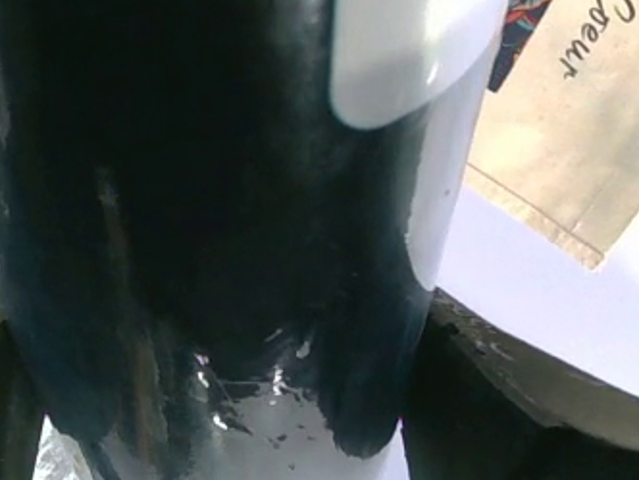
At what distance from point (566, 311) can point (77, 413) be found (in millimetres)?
933

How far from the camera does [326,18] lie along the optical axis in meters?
0.061

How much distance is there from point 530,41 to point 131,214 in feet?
1.308

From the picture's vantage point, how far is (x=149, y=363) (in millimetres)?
87

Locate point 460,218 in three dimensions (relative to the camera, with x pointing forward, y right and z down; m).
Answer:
(0.967, 0.174, -0.028)

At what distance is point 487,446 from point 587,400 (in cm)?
1.3

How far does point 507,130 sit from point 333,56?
0.410m

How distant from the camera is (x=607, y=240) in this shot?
1.462 ft

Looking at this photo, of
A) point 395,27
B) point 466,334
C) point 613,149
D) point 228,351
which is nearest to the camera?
point 395,27

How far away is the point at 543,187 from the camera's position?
0.456m

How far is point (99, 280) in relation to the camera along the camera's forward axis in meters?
0.079

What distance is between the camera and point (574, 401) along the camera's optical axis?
8.5cm

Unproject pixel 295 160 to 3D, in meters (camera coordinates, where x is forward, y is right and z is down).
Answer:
(0.070, -0.002, -0.007)

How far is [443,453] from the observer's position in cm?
11.0

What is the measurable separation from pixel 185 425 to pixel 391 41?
0.056m

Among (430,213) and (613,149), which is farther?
(613,149)

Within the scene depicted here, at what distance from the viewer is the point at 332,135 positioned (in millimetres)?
70

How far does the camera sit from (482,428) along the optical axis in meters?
0.094

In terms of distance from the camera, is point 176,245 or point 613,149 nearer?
point 176,245

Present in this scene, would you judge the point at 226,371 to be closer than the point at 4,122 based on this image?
No

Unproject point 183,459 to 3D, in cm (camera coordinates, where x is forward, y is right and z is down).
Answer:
(10.2, -1.9, 3.0)

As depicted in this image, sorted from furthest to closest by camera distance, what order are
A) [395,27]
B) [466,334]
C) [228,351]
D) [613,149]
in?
[613,149]
[466,334]
[228,351]
[395,27]
